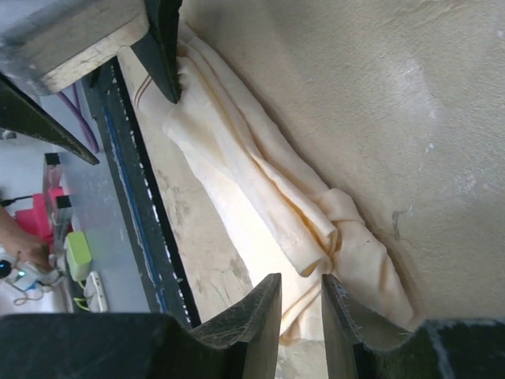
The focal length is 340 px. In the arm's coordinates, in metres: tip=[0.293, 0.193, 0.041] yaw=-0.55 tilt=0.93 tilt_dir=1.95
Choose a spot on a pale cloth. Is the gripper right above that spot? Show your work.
Pale cloth: at (301, 237)
Spot straight below the gripper: (301, 277)
Error right in the image ~ -0.002 m
Error up in the image ~ 0.018 m
Image right, in the arm's axes = (cos(yaw), sin(yaw)) = (cos(-0.55), sin(-0.55)) = (0.853, -0.523)
Image up, in the arm's axes = (-sin(yaw), cos(yaw)) = (0.523, 0.853)
Move = error right * image right + error up * image up = -0.002 * (0.853, -0.523) + 0.018 * (0.523, 0.853) = (0.008, 0.016) m
New position = tip + move = (0.293, 0.193) + (0.008, 0.016) = (0.301, 0.209) m
Distance to move = sqrt(0.008**2 + 0.016**2) = 0.018 m
Lined up (within 0.02 m)? 0.018 < 0.02, so yes
